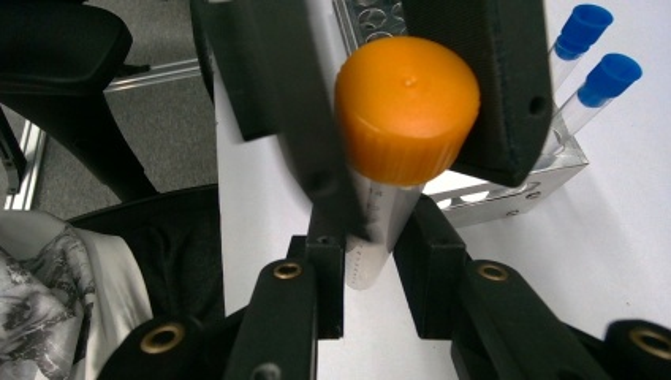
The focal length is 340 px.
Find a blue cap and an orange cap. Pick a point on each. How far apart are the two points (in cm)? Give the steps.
Blue cap: pixel (616, 73), depth ≈ 14.1 cm
Orange cap: pixel (405, 83), depth ≈ 4.7 cm
Gap in the image plane ≈ 11.2 cm
Depth gap = 14.1 − 4.7 = 9.4 cm
Straight-line distance = √(gap in the image plane² + depth gap²) = √(11.2² + 9.4²) = 14.6 cm
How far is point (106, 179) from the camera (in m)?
0.482
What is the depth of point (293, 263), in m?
0.074
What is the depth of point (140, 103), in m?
1.199
